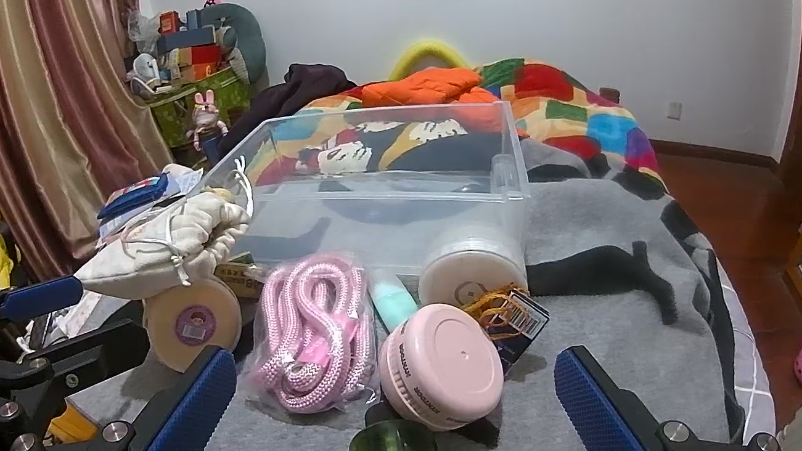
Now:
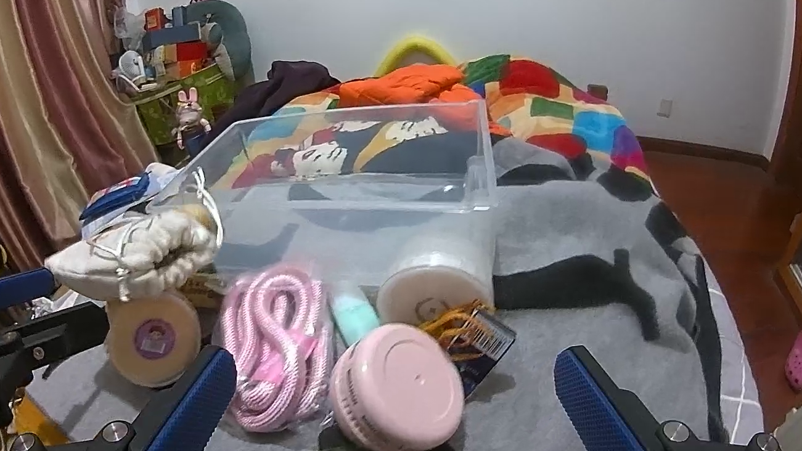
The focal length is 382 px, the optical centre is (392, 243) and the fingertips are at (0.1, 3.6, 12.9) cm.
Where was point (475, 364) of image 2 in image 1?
[511, 343]
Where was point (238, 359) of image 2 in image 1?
[281, 344]
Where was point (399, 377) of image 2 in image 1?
[447, 352]
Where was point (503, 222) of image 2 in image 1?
[530, 216]
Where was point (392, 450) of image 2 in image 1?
[441, 421]
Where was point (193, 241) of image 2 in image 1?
[230, 215]
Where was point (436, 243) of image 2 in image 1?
[473, 230]
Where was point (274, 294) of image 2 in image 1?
[315, 282]
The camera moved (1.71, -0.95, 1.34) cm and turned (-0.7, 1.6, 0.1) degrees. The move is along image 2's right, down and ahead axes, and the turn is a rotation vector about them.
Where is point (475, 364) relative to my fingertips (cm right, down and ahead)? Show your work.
In image 1: (511, 343)
Lens distortion: small
With the camera's turn undone = (511, 343) rotated by (0.7, -1.6, -0.1) degrees = (499, 337)
Disparity in y = 337 - 364 = -27 px
Pixels from centre = 337 - 243 = 94 px
Depth = (focal length * move down - pixels from centre * move ahead) / disparity = (382 * (-0.95) - 94 * 1.34) / (-27) = (-362.9 - 125.96) / (-27) = -488.86 / (-27) = 18.1 cm
Right of the camera: about 4.2 cm
Down from the camera: about 6.0 cm
Offset = (right, down, depth) - fingertips = (4.2, 6.0, 18.1) - (0.1, 3.6, 12.9) = (4.1, 2.4, 5.2) cm
Between the fingers? no
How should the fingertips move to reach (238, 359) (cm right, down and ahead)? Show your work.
In image 1: (281, 344)
Lens distortion: too large to triangulate
Estimated depth: about 19.7 cm
Right of the camera: about -8.7 cm
Down from the camera: about 6.6 cm
Offset = (right, down, depth) - fingertips = (-8.7, 6.6, 19.7) - (0.1, 3.6, 12.9) = (-8.8, 3.0, 6.8) cm
Between the fingers? no
